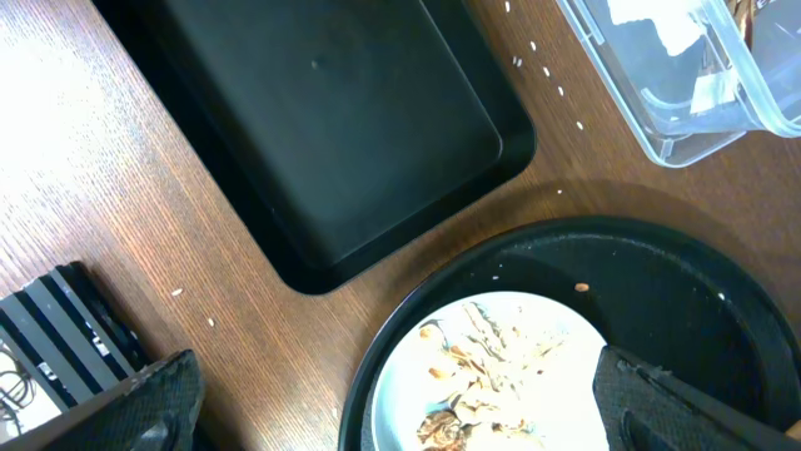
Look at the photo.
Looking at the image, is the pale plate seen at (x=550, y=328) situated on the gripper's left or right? Right
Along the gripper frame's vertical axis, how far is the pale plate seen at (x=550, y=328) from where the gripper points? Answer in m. Down by 0.128 m
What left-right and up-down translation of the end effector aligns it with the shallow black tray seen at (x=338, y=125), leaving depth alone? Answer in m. Left by 0.044 m and up by 0.010 m
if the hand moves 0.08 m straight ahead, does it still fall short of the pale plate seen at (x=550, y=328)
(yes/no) Yes
